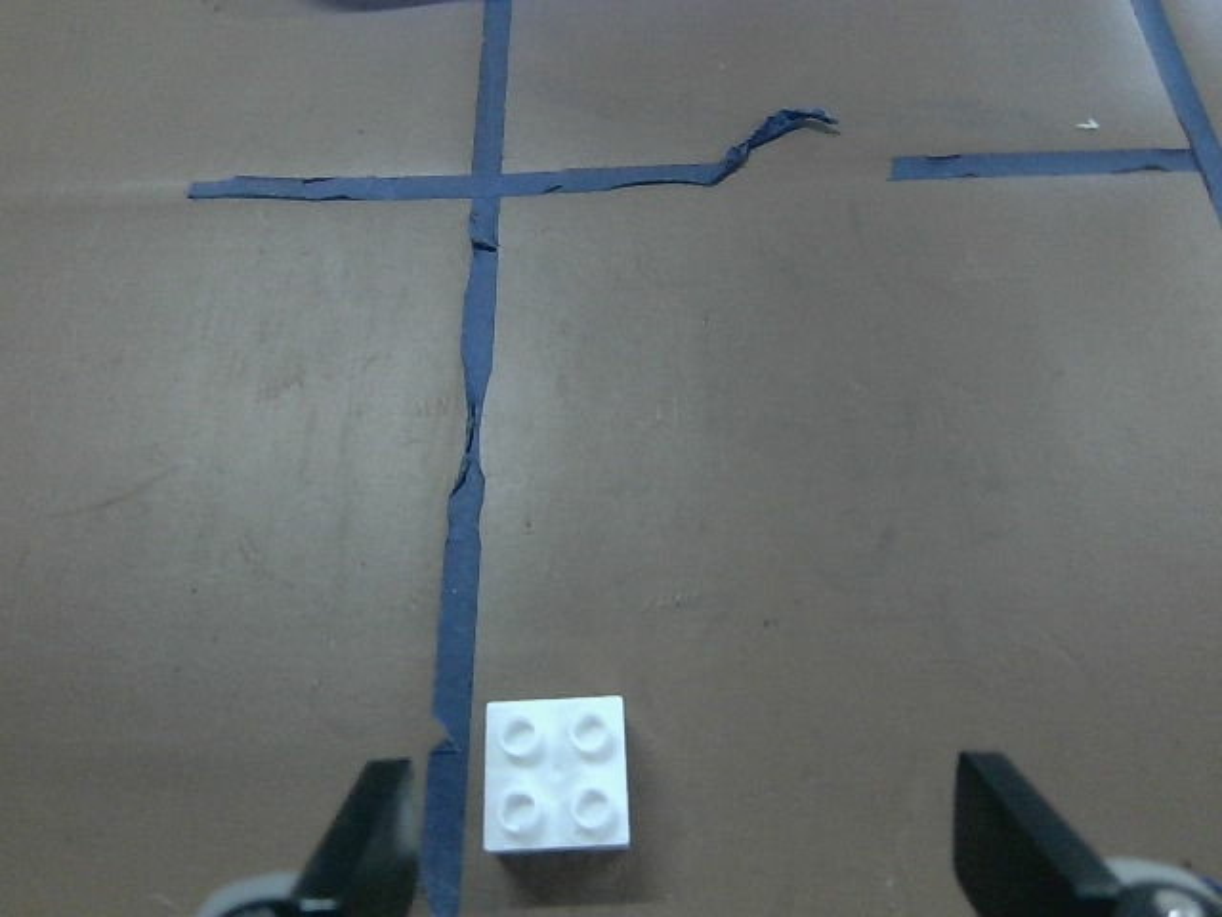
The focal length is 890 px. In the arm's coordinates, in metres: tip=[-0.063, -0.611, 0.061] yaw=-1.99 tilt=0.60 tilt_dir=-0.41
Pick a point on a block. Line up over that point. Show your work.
Block: at (554, 753)
Spot straight below the gripper: (670, 815)
Error right in the image ≈ -0.026 m
Error up in the image ≈ 0.011 m
Image right, in the arm's axes = (cos(yaw), sin(yaw)) = (cos(-1.99), sin(-1.99)) = (-0.407, -0.913)
Image up, in the arm's axes = (-sin(yaw), cos(yaw)) = (0.913, -0.407)
Move = error right × image right + error up × image up = -0.026 × (-0.407, -0.913) + 0.011 × (0.913, -0.407) = (0.021, 0.019) m
Target = tip + move = (-0.063, -0.611) + (0.021, 0.019) = (-0.042, -0.592) m
Distance to move = √(0.021² + 0.019²) = 0.028 m
Already lined up (within 0.02 m)? 0.028 ≥ 0.02, so no
